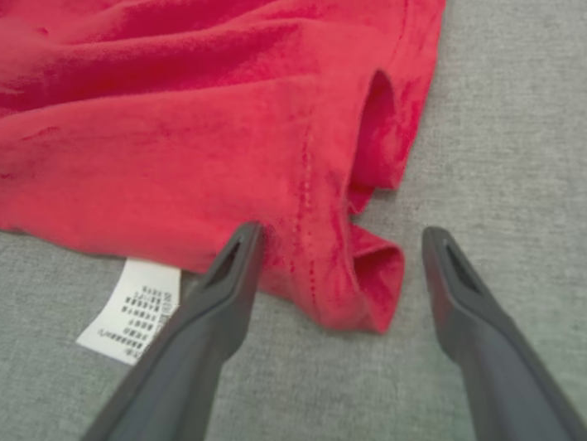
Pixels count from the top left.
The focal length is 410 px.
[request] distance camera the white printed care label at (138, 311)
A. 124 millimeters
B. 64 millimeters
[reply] A.
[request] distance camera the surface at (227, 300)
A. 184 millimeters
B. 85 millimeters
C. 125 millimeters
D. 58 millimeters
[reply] B.
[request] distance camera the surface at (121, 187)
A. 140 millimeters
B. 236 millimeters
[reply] A.
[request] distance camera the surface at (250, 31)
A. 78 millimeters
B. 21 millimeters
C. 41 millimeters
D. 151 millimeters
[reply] D.
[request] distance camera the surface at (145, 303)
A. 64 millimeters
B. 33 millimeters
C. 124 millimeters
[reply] C.
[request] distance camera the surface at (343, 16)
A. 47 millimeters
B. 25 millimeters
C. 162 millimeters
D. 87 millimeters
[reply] C.
